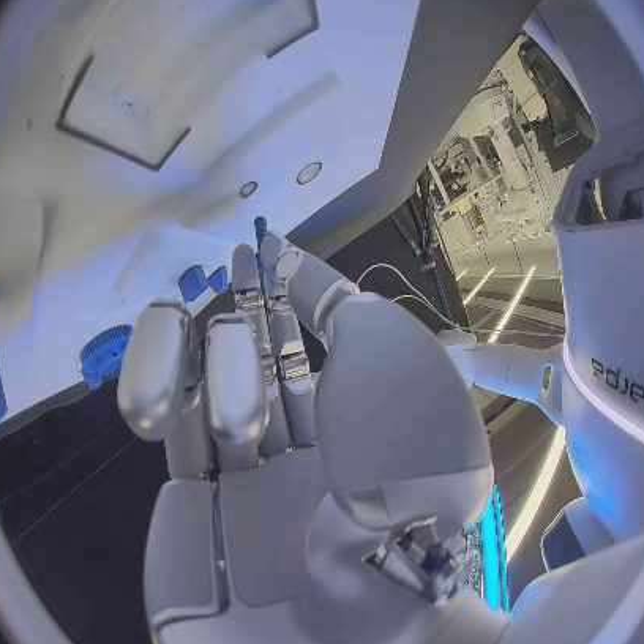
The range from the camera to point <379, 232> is 64.3cm.
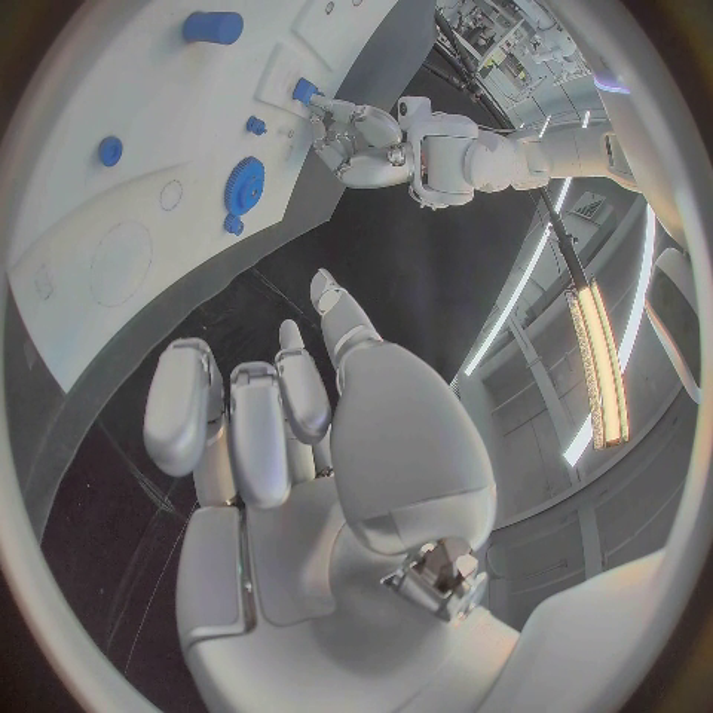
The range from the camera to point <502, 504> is 153.2cm.
